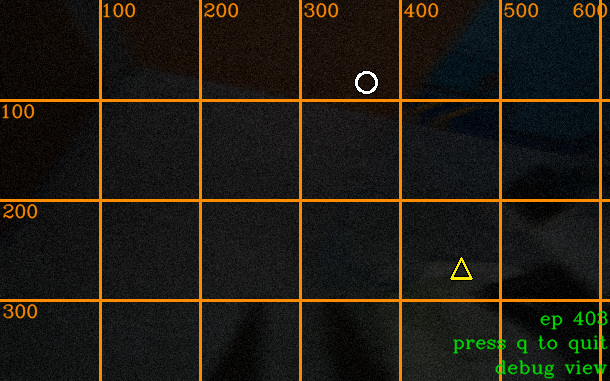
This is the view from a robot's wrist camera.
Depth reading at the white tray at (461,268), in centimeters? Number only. 34.6
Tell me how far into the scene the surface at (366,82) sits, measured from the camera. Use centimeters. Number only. 46.3
